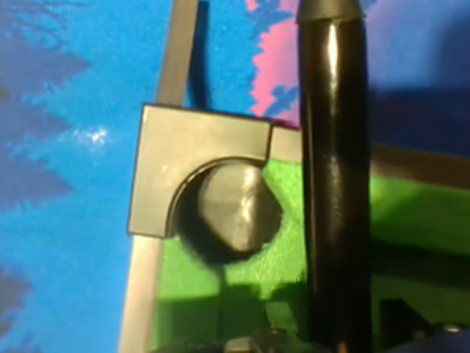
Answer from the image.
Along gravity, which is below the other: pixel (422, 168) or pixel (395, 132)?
pixel (395, 132)

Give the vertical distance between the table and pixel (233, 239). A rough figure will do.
25 mm

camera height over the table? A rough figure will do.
282 mm

